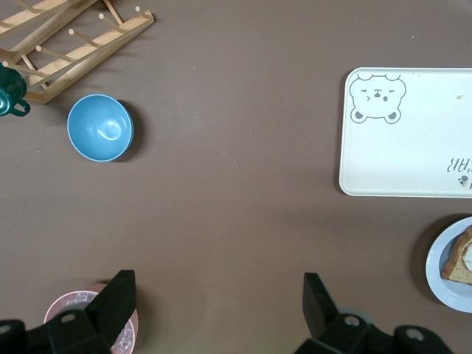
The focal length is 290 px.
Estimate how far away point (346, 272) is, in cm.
65.1
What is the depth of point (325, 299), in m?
0.121
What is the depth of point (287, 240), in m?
0.646
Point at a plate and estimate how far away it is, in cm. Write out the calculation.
Location: (407, 122)
Opposite edges: (405, 196), (407, 68)
Apparent size = sqrt((407 - 405)^2 + (196 - 68)^2) = 128 px
Physical size ≈ 26.7 cm
Depth = focal length * physical size / apparent size = 290 * 26.7 / 128 = 60.5 cm
